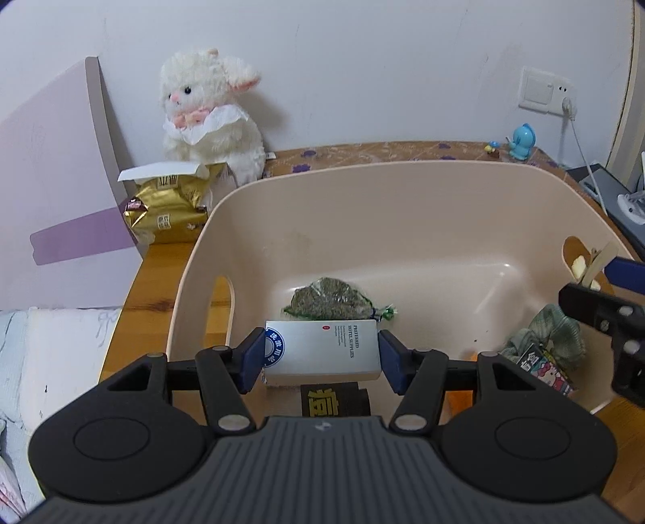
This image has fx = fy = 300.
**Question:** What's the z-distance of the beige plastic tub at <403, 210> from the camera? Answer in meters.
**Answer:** Roughly 0.247 meters.

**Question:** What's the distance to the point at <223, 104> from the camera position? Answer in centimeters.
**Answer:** It's roughly 36.4 centimeters from the lens.

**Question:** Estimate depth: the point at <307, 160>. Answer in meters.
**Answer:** 0.483 meters from the camera.

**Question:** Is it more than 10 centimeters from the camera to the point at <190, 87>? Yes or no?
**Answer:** yes

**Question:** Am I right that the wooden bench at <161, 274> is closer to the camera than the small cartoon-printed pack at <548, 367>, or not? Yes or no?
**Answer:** no

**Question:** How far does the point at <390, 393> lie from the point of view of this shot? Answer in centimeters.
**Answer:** The point at <390, 393> sits about 21.2 centimeters away.

